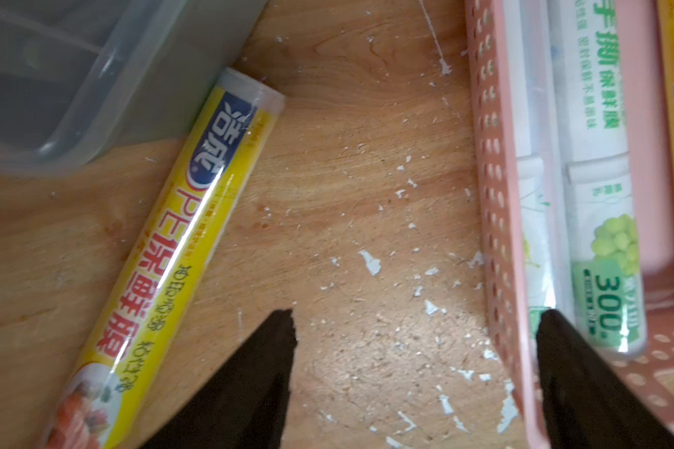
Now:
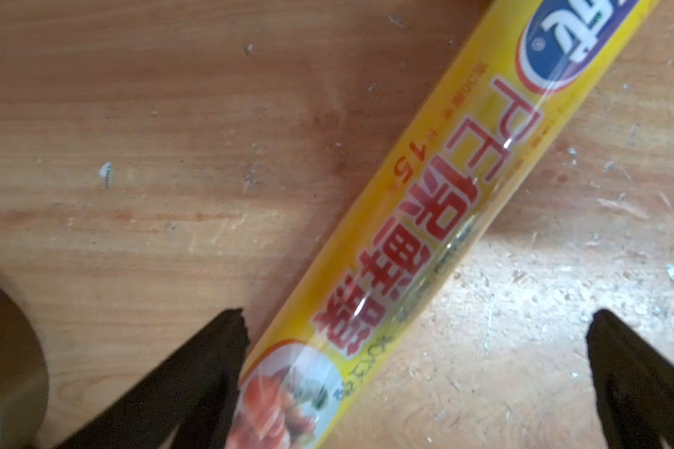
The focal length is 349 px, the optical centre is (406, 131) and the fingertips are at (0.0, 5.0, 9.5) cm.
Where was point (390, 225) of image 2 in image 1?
[134, 276]
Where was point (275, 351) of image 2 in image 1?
[74, 378]
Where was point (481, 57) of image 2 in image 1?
[172, 179]
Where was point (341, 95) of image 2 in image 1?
[121, 209]
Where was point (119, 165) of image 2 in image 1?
out of view
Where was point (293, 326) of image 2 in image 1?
[84, 357]
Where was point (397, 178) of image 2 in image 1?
[138, 250]
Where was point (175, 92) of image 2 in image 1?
out of view
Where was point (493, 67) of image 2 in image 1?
[176, 183]
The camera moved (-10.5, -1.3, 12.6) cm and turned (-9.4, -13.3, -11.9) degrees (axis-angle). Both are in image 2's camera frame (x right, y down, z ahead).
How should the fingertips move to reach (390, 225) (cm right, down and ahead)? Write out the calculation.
Same point in image 1: (134, 276)
Lens distortion: small
Without the rotation = (134, 276) rotated by (9.4, 13.3, 11.9) degrees = (239, 157)
Parallax in x = 239 - 390 = -151 px
Pixels from centre = 239 - 406 = -167 px
Depth = (focal length * move right - pixels from centre * move ahead) / parallax = (349 * (-10.5) - (-167) * 12.6) / (-151) = (-3664.5 - (-2104.2)) / (-151) = -1560.3 / (-151) = 10.3 cm
Right of the camera ~ -0.5 cm
Down from the camera ~ 2.6 cm
From the fingertips = (right, down, depth) - fingertips = (-0.5, 2.6, 10.3) - (0.0, 5.0, 9.5) = (-0.5, -2.4, 0.8) cm
Would the fingertips close on that exact spot? no
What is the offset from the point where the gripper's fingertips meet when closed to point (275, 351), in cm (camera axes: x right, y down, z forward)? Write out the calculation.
Same point in image 1: (74, 378)
Lens distortion: small, but non-square pixels can throw off triangulation
Depth ~ 11.4 cm
Right of the camera ~ -4.3 cm
Down from the camera ~ 6.8 cm
From the fingertips = (right, down, depth) - fingertips = (-4.3, 6.8, 11.4) - (0.0, 5.0, 9.5) = (-4.3, 1.8, 1.9) cm
Would the fingertips close on that exact spot? no
